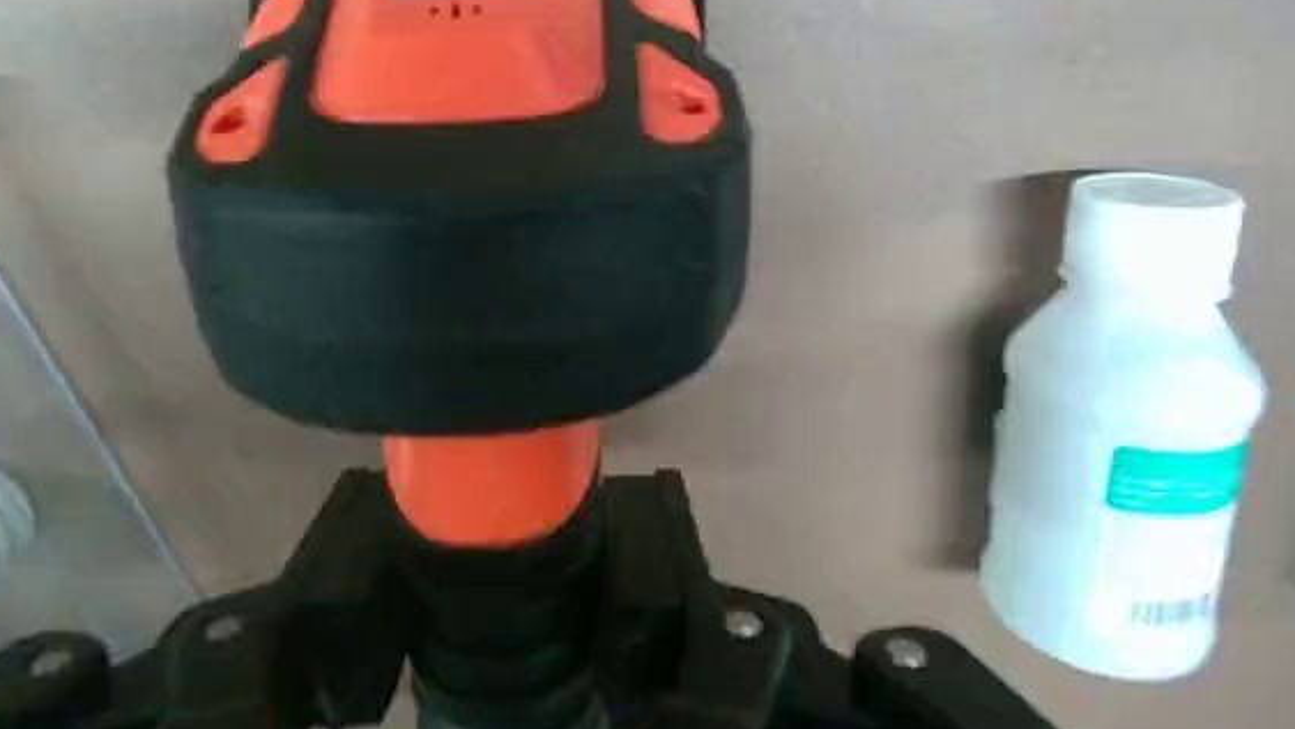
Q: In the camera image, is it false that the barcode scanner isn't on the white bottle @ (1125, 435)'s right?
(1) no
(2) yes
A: 1
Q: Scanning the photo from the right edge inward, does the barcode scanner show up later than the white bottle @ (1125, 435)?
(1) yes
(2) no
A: 1
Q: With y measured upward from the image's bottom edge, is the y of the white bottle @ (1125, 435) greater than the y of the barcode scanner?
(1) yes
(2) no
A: 2
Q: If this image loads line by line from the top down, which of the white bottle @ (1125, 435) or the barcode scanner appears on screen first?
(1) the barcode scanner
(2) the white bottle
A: 1
